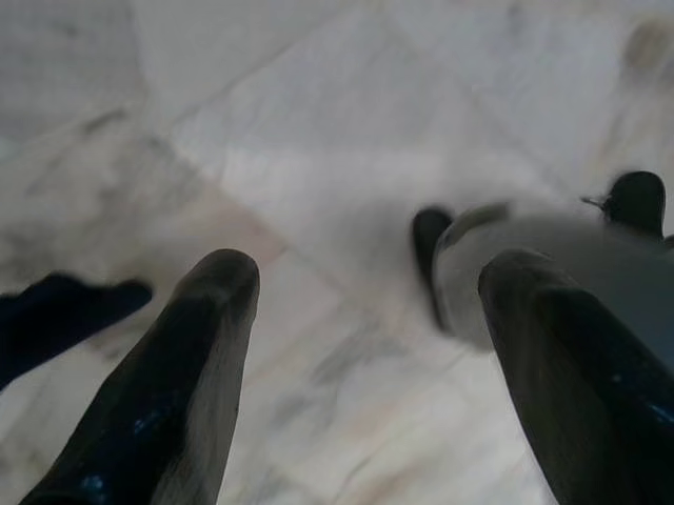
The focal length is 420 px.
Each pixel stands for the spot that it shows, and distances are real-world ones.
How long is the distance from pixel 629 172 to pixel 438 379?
1.315 ft

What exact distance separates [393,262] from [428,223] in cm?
7.3

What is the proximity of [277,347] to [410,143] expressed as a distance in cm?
34.5

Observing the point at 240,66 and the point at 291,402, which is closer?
the point at 240,66

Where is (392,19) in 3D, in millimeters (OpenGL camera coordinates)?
(70, 310, -555)

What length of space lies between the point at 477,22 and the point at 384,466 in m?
0.65

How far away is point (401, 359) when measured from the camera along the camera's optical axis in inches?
24.39

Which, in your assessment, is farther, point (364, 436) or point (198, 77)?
point (364, 436)

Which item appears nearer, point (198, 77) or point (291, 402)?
point (198, 77)

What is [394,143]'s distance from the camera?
1.896ft

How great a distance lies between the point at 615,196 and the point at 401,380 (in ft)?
1.32

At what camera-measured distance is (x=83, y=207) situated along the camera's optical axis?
23.02 inches

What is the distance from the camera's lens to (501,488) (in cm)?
65.6

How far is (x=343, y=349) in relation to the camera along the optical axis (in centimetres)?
61.6

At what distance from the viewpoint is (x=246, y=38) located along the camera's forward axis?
556 millimetres

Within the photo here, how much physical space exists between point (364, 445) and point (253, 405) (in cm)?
18.0

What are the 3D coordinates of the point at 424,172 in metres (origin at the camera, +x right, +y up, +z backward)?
(0.118, 0.112, -0.583)

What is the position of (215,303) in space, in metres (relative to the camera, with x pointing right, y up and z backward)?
(-0.021, -0.009, -0.072)

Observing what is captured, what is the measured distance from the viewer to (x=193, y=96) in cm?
56.5

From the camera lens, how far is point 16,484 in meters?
0.64

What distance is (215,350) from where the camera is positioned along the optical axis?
0.212 ft
